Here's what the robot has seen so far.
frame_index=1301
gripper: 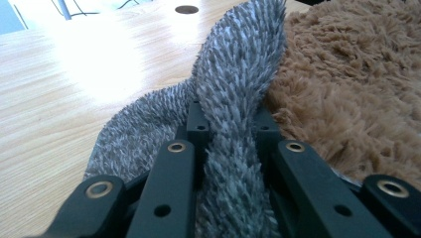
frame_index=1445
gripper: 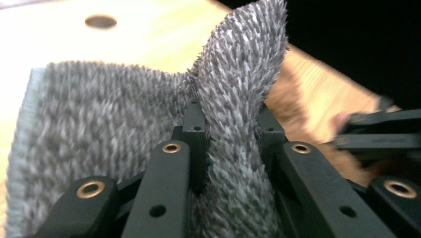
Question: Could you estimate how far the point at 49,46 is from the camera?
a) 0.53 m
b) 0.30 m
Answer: b

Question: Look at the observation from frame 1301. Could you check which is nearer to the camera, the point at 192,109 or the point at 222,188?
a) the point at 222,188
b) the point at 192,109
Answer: a

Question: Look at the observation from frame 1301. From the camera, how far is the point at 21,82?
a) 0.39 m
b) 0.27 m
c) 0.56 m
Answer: b

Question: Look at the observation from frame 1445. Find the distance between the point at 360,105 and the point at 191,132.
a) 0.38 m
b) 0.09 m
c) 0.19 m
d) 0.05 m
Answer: a

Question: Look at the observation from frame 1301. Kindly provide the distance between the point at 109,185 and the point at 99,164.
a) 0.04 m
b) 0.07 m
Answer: b

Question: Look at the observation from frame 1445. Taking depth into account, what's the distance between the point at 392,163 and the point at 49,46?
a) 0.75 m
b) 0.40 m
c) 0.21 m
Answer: b

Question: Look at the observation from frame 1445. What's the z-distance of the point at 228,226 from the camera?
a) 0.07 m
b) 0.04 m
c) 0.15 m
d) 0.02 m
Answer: a

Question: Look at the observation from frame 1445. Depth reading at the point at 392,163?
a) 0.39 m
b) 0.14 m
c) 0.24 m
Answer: b

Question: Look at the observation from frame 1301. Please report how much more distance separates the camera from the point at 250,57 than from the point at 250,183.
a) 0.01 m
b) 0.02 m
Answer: b

